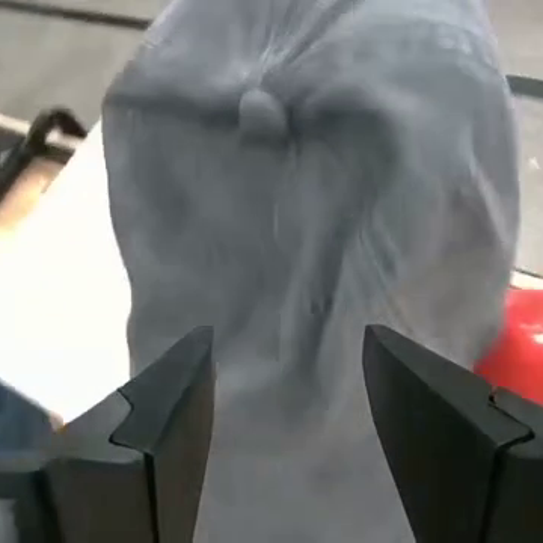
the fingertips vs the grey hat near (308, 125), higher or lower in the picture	lower
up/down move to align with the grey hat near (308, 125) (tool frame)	4 cm up
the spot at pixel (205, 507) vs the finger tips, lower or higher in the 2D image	lower
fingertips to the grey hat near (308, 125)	8 cm
